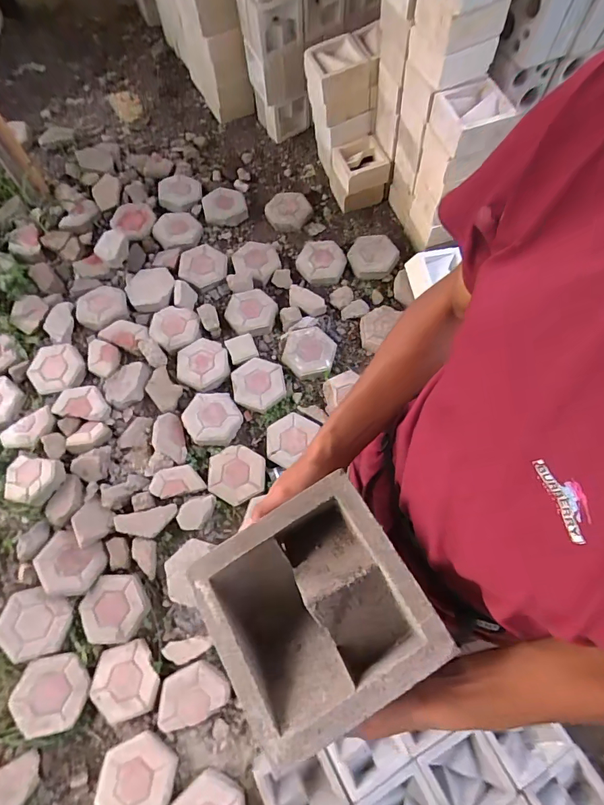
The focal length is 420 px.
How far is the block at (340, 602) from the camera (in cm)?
42.4
